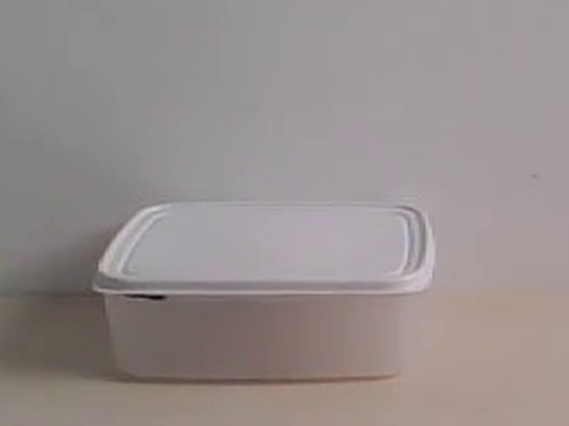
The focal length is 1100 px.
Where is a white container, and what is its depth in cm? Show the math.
Pixel: (222, 290)
Edges: (101, 291), (422, 291)
Apparent span = 422 - 101 = 321 px
Physical span ~ 17.2 cm
Depth = focal length * physical span / apparent span = 1100 * 17.2 / 321 = 58.9 cm
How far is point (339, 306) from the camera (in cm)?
59.6
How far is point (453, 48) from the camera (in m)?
0.673
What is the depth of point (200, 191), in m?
0.711
